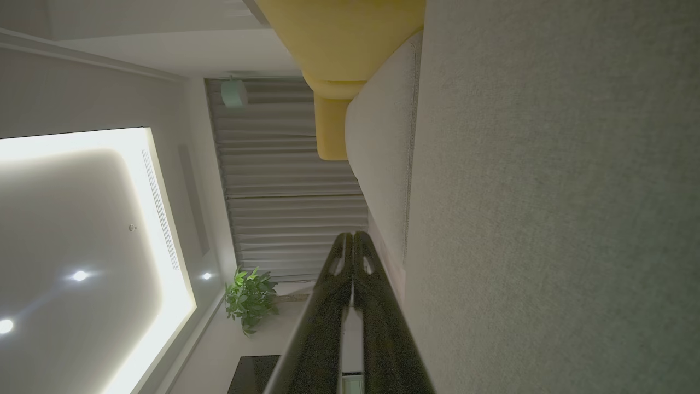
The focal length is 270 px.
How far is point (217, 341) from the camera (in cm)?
318.7
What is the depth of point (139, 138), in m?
2.508
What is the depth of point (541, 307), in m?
0.150
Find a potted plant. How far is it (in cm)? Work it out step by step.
Position in the image: (249, 299)
Endpoints: (249, 272), (253, 332)
Apparent size = sqrt((253 - 249)^2 + (332 - 272)^2) = 60 px
True size ≈ 76.8 cm
Distance = focal length * true size / apparent size = 270 * 76.8 / 60 = 345.6 cm
